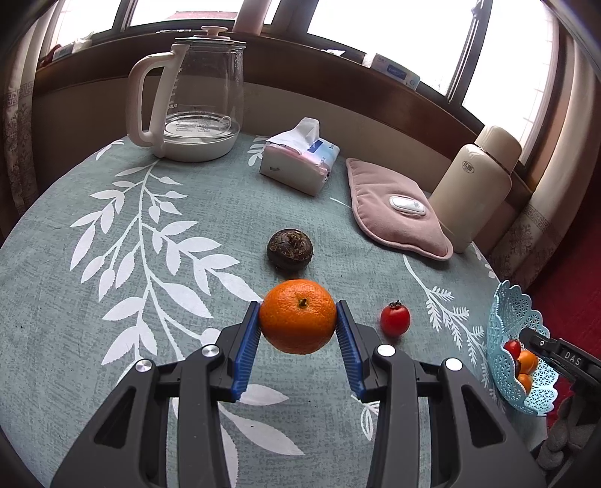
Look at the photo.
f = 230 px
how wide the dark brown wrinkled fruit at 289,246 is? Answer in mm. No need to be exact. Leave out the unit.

41

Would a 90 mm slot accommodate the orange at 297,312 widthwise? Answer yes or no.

yes

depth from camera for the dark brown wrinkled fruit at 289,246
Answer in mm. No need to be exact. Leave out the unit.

205

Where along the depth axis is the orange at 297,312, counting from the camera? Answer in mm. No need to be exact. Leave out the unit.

103

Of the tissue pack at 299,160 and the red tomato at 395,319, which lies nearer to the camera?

red tomato

